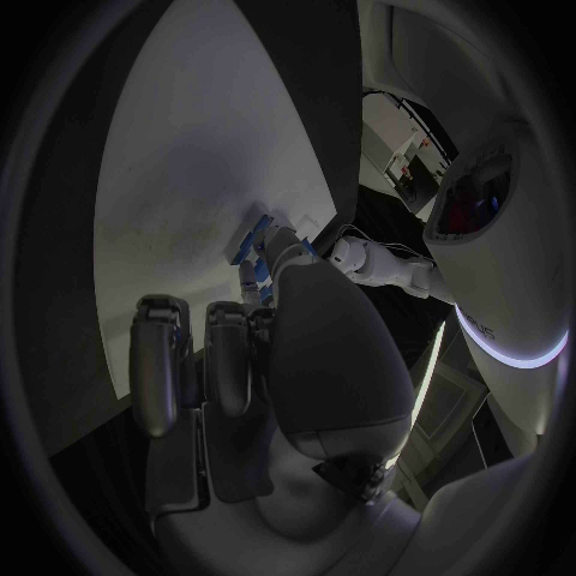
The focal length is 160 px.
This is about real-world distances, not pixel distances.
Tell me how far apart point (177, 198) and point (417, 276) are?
0.659 metres

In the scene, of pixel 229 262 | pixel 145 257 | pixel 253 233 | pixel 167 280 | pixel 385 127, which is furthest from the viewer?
pixel 385 127

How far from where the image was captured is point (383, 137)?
98.0 centimetres

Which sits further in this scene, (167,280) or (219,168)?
(167,280)

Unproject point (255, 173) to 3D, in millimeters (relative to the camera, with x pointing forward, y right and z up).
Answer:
(110, -22, 69)

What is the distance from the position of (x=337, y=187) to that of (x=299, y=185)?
0.413 ft

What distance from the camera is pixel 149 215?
68 millimetres

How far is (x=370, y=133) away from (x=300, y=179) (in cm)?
147.7

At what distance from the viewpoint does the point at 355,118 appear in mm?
140

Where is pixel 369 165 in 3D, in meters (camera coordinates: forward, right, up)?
(1.203, 0.779, 0.902)

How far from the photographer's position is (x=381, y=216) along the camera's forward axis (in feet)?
3.710

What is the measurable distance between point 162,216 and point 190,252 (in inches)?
1.68

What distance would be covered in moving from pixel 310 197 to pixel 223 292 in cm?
15.9

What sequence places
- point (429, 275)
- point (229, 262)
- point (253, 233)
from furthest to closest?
1. point (429, 275)
2. point (229, 262)
3. point (253, 233)

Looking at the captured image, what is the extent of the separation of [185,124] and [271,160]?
0.073 meters

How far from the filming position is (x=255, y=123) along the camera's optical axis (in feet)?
0.254

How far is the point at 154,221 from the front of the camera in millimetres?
73

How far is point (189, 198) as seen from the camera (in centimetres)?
8.3

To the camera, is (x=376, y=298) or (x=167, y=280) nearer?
(x=167, y=280)

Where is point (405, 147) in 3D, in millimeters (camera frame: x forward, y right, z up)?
(1032, 1125, 1049)

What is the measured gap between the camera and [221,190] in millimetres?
99

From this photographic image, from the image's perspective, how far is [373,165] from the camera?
3.917 ft
